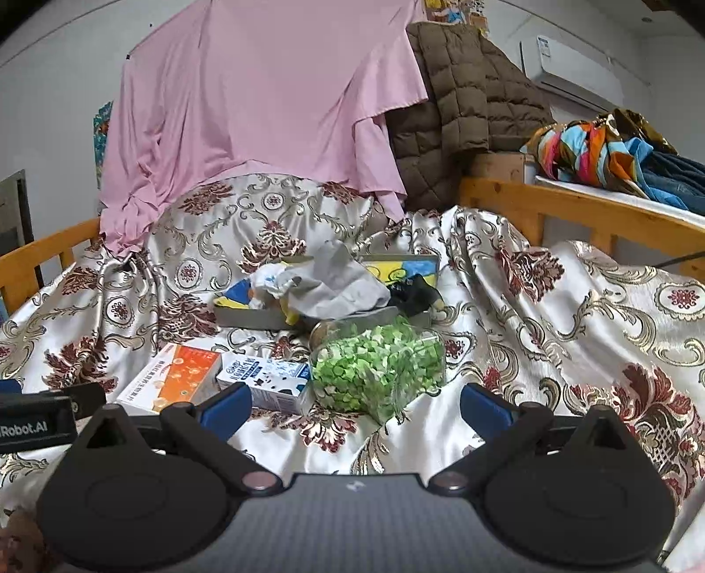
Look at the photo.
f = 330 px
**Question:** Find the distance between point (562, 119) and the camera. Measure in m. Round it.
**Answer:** 1.35

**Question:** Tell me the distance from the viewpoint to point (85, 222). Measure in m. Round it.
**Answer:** 0.69

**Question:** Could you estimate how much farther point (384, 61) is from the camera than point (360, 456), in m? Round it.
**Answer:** 0.57

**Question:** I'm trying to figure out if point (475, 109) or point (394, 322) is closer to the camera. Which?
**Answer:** point (394, 322)

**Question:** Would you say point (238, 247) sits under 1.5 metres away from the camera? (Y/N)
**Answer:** Y.

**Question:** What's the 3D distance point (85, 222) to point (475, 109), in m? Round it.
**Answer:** 1.12

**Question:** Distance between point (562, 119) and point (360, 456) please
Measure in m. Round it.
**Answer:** 1.99

